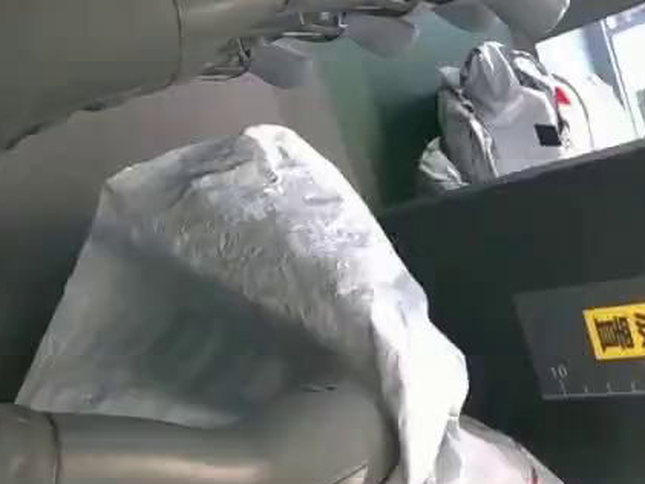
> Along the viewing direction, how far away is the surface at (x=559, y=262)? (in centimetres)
around 26.9 centimetres
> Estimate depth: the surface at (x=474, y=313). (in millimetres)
around 301 millimetres
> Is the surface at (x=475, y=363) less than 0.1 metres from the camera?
no
